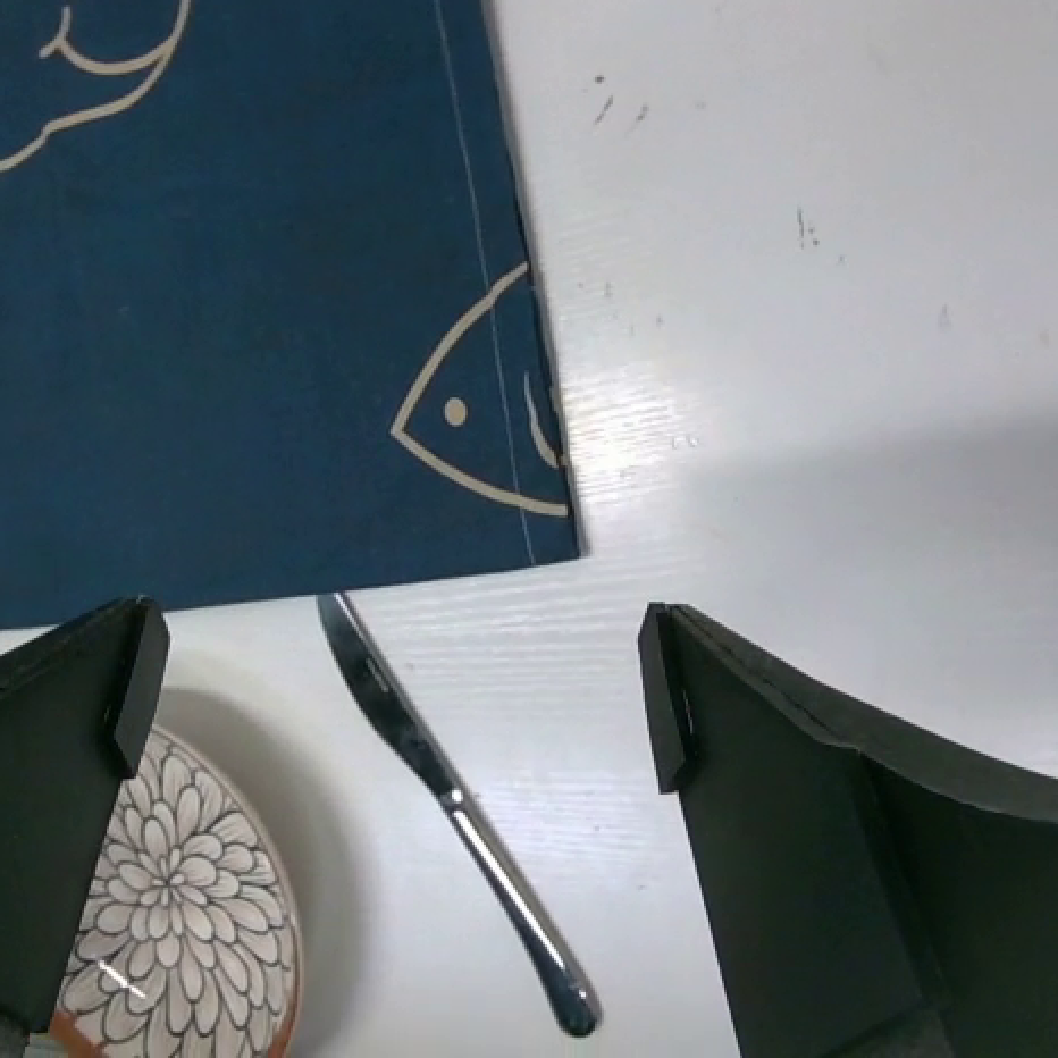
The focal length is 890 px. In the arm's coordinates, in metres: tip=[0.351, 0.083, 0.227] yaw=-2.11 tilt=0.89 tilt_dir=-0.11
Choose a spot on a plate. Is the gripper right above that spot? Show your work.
Plate: at (189, 943)
Where the gripper would land: (673, 514)
Gap right in the picture ~ -0.237 m
Gap up in the picture ~ -0.234 m
Picture right, in the arm's axes = (cos(yaw), sin(yaw)) = (cos(-2.11), sin(-2.11)) = (-0.513, -0.858)
Picture up, in the arm's axes = (-sin(yaw), cos(yaw)) = (0.858, -0.513)
Move = gap right * picture right + gap up * picture up = -0.237 * (-0.513, -0.858) + (-0.234) * (0.858, -0.513) = (-0.079, 0.323) m
Target = tip + move = (0.351, 0.083) + (-0.079, 0.323) = (0.272, 0.406) m
Length of the move = sqrt((-0.079)**2 + 0.323**2) = 0.333 m
Lined up (within 0.02 m)? 0.333 >= 0.02, so no
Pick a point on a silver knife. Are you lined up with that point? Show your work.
Silver knife: at (375, 689)
Where the gripper would land: (673, 514)
Gap right in the picture ~ -0.129 m
Gap up in the picture ~ -0.085 m
Picture right, in the arm's axes = (cos(yaw), sin(yaw)) = (cos(-2.11), sin(-2.11)) = (-0.513, -0.858)
Picture up, in the arm's axes = (-sin(yaw), cos(yaw)) = (0.858, -0.513)
Move = gap right * picture right + gap up * picture up = -0.129 * (-0.513, -0.858) + (-0.085) * (0.858, -0.513) = (-0.007, 0.154) m
Target = tip + move = (0.351, 0.083) + (-0.007, 0.154) = (0.344, 0.237) m
Length of the move = sqrt((-0.007)**2 + 0.154**2) = 0.154 m
Lined up (within 0.02 m)? 0.154 >= 0.02, so no
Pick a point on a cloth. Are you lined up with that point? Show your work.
Cloth: at (164, 257)
Where the gripper would land: (673, 514)
Gap right in the picture ~ -0.239 m
Gap up in the picture ~ 0.112 m
Picture right, in the arm's axes = (cos(yaw), sin(yaw)) = (cos(-2.11), sin(-2.11)) = (-0.513, -0.858)
Picture up, in the arm's axes = (-sin(yaw), cos(yaw)) = (0.858, -0.513)
Move = gap right * picture right + gap up * picture up = -0.239 * (-0.513, -0.858) + 0.112 * (0.858, -0.513) = (0.219, 0.148) m
Target = tip + move = (0.351, 0.083) + (0.219, 0.148) = (0.570, 0.231) m
Length of the move = sqrt(0.219**2 + 0.148**2) = 0.264 m
Lined up (within 0.02 m)? 0.264 >= 0.02, so no
